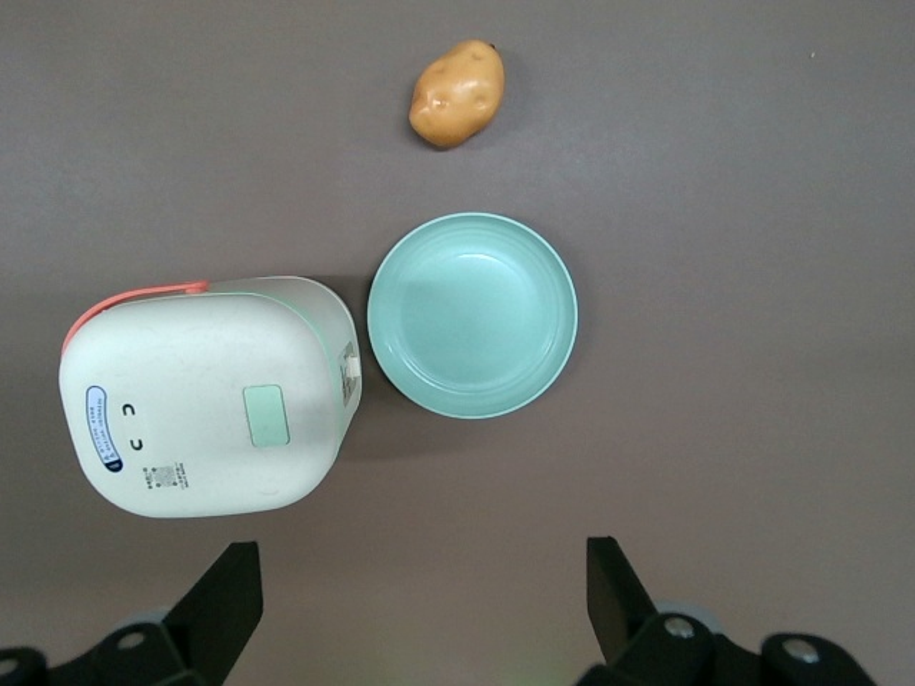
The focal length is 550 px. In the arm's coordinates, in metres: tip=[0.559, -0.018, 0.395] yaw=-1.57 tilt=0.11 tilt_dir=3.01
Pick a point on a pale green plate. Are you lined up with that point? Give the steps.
Pale green plate: at (471, 315)
Going straight down, the gripper lands at: (460, 303)
Gap right in the picture ≈ 0.010 m
Gap up in the picture ≈ -0.012 m
Picture right, in the arm's axes = (cos(yaw), sin(yaw)) = (cos(-1.57), sin(-1.57)) = (0.001, -1.000)
Picture up, in the arm's axes = (-sin(yaw), cos(yaw)) = (1.000, 0.001)
Move = gap right × picture right + gap up × picture up = 0.010 × (0.001, -1.000) + (-0.012) × (1.000, 0.001) = (-0.012, -0.010) m
Goal = tip + move = (0.559, -0.018) + (-0.012, -0.010) = (0.547, -0.028) m
Distance to move = √((-0.012)² + (-0.010)²) = 0.016 m
Lined up (within 0.02 m)? 0.016 < 0.02, so yes
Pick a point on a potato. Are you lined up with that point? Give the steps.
Potato: at (459, 95)
Going straight down, the gripper lands at: (460, 303)
Gap right in the picture ≈ 0.004 m
Gap up in the picture ≈ 0.181 m
Picture right, in the arm's axes = (cos(yaw), sin(yaw)) = (cos(-1.57), sin(-1.57)) = (0.001, -1.000)
Picture up, in the arm's axes = (-sin(yaw), cos(yaw)) = (1.000, 0.001)
Move = gap right × picture right + gap up × picture up = 0.004 × (0.001, -1.000) + 0.181 × (1.000, 0.001) = (0.181, -0.004) m
Goal = tip + move = (0.559, -0.018) + (0.181, -0.004) = (0.740, -0.022) m
Distance to move = √(0.181² + (-0.004)²) = 0.181 m
Lined up (within 0.02 m)? 0.181 ≥ 0.02, so no
